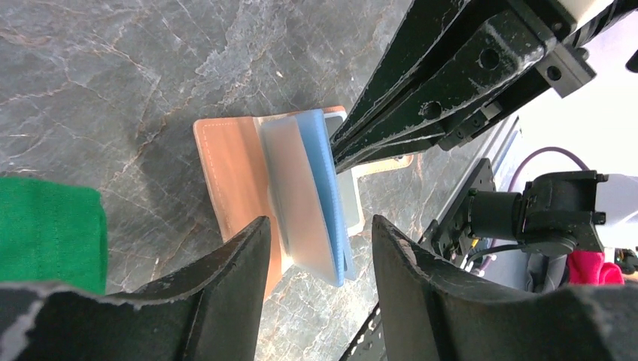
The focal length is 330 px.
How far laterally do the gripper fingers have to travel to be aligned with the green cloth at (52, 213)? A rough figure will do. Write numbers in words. Left: eleven centimetres.
